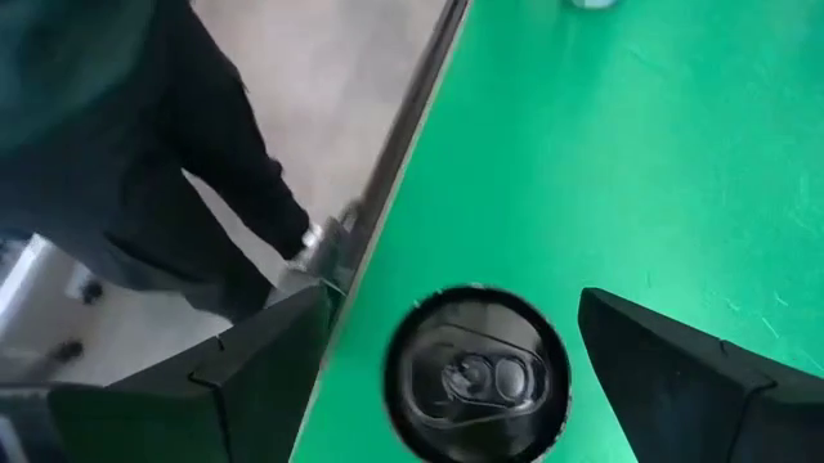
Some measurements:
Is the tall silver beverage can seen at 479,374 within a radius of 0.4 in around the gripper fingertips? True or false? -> False.
